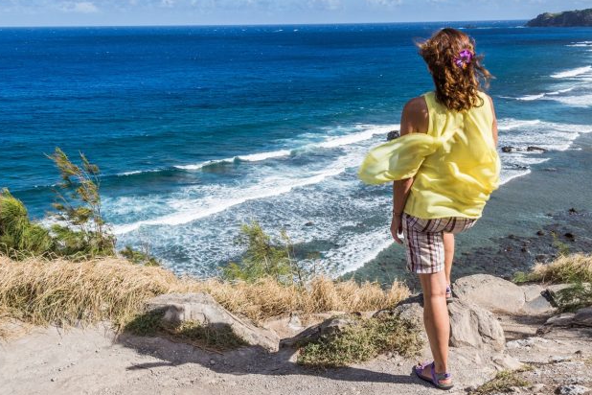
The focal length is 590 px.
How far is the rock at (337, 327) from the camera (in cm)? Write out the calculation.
Edge pixels: (318, 329), (356, 320)
Real size ≈ 35.0 cm
Size in the image = √((356 - 318)² + (329 - 320)²) = 39 px
Distance from the camera = focal length · real size / size in the image = 590 · 35.0 / 39 = 529.5 cm
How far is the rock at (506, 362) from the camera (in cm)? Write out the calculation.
Edge pixels: (493, 355), (520, 368)
Real size ≈ 25.4 cm
Size in the image = √((520 - 493)² + (368 - 355)²) = 30 px
Distance from the camera = focal length · real size / size in the image = 590 · 25.4 / 30 = 499.5 cm
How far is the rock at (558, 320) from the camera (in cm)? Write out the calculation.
Edge pixels: (544, 325), (575, 314)
Real size ≈ 39.7 cm
Size in the image = √((575 - 544)² + (325 - 314)²) = 33 px
Distance from the camera = focal length · real size / size in the image = 590 · 39.7 / 33 = 709.8 cm
